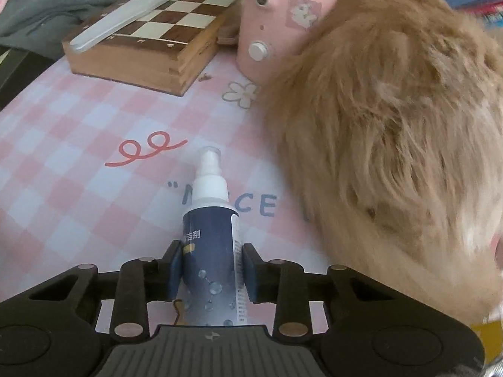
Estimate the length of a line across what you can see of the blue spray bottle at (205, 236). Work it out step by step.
True size ≈ 2.5 cm
Edges: (183, 238), (239, 235)
Apparent size = √((239 - 183)² + (238 - 235)²) = 56 px
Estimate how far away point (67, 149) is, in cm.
21.3
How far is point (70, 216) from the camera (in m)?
0.18
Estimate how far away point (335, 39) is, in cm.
15.9
